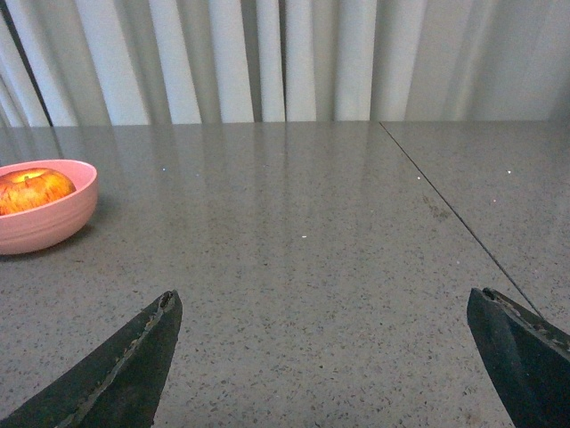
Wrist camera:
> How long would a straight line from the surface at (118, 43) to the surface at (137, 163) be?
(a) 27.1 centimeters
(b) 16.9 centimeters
(a)
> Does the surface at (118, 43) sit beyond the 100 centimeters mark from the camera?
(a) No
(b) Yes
(a)
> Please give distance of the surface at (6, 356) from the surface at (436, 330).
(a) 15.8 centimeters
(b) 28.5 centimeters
(b)
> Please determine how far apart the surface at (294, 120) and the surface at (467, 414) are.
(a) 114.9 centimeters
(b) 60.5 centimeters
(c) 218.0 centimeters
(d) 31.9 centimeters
(b)
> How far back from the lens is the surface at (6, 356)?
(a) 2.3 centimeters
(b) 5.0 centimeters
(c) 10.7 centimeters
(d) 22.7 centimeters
(d)
